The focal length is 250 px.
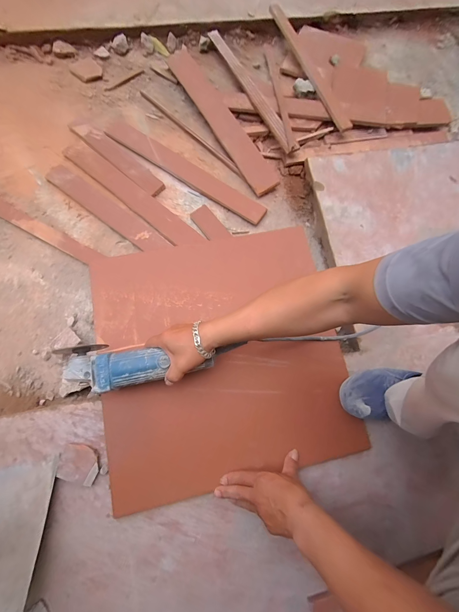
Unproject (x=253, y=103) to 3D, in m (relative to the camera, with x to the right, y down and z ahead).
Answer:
(0.068, -0.565, 0.710)

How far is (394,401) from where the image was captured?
0.458 metres

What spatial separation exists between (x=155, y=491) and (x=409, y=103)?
1244mm

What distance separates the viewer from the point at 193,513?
46.8 centimetres

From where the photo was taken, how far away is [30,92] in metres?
0.742

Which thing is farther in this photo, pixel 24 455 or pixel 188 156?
pixel 188 156

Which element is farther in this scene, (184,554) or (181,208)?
(181,208)

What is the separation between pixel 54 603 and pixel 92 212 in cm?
76.9

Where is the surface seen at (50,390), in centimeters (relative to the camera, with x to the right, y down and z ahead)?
(-38.2, 17.9, 54.3)

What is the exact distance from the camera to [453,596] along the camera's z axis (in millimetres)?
319

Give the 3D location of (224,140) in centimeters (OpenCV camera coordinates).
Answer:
(-1.3, -45.3, 69.9)

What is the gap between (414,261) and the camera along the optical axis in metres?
0.248

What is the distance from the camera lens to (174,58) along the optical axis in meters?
0.768

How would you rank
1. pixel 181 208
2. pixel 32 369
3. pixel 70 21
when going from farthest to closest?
1. pixel 70 21
2. pixel 181 208
3. pixel 32 369

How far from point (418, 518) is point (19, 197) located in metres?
1.152

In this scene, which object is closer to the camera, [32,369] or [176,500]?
[176,500]

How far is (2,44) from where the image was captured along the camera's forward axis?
0.763 m

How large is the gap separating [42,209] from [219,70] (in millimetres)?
655

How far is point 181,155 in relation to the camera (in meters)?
0.705

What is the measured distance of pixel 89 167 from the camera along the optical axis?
2.215 feet

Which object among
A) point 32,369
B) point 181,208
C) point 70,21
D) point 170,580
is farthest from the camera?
point 70,21

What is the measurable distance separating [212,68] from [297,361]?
895 millimetres

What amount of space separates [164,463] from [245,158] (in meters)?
0.739
